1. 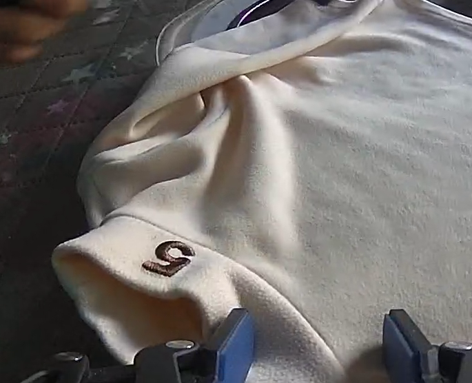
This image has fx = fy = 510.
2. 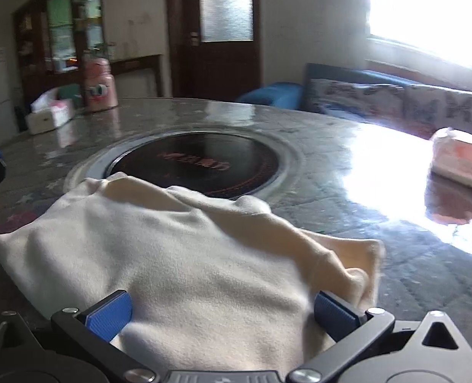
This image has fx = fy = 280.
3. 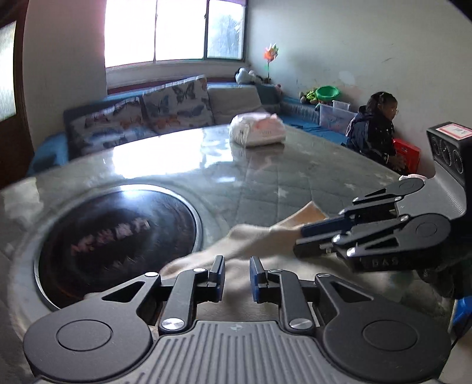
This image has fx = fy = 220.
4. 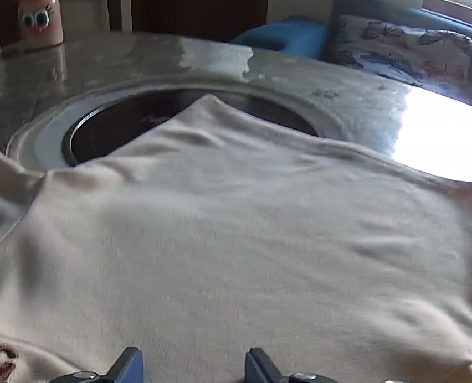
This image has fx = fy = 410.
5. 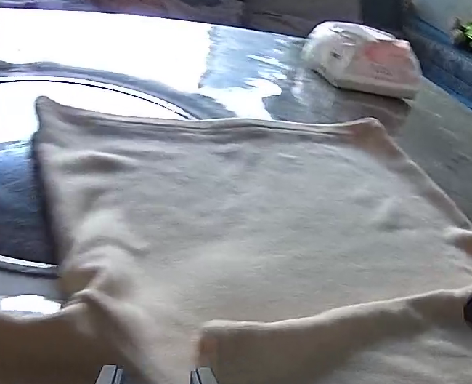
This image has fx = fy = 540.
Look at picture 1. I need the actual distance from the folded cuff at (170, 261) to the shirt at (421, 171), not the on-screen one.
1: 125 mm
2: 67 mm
1
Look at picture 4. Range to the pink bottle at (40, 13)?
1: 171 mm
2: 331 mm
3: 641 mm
3
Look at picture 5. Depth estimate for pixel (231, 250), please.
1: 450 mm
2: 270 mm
2
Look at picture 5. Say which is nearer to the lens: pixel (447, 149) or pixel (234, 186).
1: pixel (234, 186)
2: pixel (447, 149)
1
